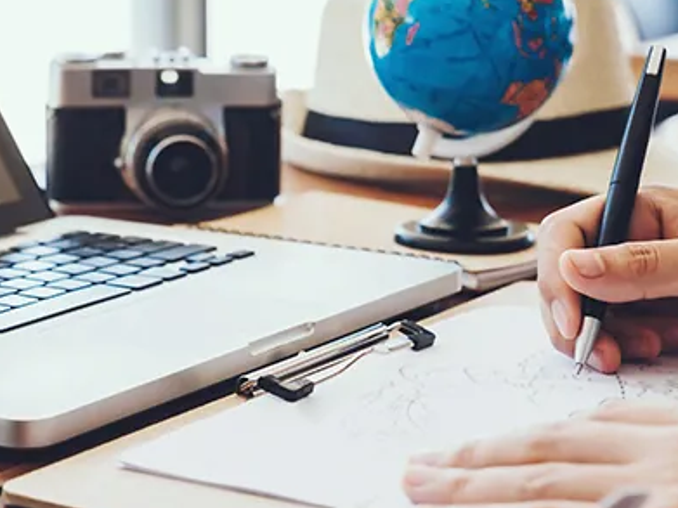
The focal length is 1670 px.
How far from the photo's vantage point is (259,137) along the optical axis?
1.35m

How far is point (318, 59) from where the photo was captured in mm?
1529

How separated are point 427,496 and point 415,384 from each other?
0.19 metres

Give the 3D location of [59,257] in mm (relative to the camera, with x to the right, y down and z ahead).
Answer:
(-181, 2, 1080)

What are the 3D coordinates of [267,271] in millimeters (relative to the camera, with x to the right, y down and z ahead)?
(-45, 11, 1059)

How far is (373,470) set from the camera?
2.41 ft

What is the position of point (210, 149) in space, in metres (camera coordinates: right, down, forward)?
(-0.10, -0.08, 1.31)

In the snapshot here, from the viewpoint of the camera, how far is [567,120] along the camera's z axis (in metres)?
1.48

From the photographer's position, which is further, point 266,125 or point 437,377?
point 266,125

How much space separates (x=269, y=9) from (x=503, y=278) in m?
2.18

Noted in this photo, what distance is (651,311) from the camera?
3.19 feet

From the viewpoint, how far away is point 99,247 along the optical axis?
1111 mm

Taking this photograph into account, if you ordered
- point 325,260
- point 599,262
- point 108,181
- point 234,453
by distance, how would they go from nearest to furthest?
point 234,453, point 599,262, point 325,260, point 108,181

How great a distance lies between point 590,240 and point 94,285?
0.30 m

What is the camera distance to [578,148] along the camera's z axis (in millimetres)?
1486

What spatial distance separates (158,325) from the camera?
0.92 m

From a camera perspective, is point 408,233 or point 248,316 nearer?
point 248,316

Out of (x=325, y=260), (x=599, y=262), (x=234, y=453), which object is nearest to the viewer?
(x=234, y=453)

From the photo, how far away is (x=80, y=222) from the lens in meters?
1.21

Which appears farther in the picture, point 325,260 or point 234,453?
point 325,260

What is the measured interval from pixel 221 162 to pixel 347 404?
1.71 feet

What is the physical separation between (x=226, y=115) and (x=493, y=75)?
0.26m

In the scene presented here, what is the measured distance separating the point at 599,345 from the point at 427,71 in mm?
328
